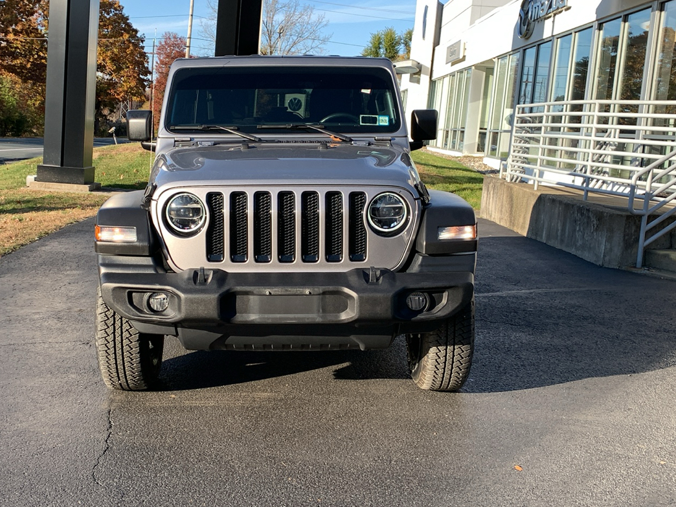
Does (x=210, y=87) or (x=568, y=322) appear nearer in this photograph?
(x=210, y=87)

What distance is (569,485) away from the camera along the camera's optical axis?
3548 millimetres

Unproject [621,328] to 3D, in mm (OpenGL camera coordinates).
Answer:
(2280, -604, -6468)

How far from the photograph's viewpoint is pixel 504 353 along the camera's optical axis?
5.58m

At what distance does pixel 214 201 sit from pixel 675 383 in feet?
10.6

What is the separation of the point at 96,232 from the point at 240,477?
144 cm

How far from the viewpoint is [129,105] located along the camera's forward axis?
71309mm

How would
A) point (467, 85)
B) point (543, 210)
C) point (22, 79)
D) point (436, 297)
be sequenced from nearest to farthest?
point (436, 297) → point (543, 210) → point (467, 85) → point (22, 79)

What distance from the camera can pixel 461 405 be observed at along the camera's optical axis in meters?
4.50

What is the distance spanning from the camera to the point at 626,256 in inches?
355

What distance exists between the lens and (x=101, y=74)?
203 feet

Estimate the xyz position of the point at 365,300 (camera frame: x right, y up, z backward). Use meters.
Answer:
(0.13, -0.22, -3.74)

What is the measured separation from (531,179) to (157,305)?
9330mm

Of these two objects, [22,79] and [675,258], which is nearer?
[675,258]

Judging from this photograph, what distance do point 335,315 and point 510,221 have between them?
926 cm

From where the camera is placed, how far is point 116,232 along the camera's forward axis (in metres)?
3.85

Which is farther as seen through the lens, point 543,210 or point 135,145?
point 135,145

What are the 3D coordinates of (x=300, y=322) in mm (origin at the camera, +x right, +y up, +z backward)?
(-183, -332, -3759)

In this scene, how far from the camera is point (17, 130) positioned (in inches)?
2188

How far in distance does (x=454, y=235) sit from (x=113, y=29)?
6262 centimetres

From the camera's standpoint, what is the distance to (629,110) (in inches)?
610

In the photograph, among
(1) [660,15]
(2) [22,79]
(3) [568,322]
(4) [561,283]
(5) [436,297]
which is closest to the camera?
(5) [436,297]

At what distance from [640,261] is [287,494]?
22.2ft
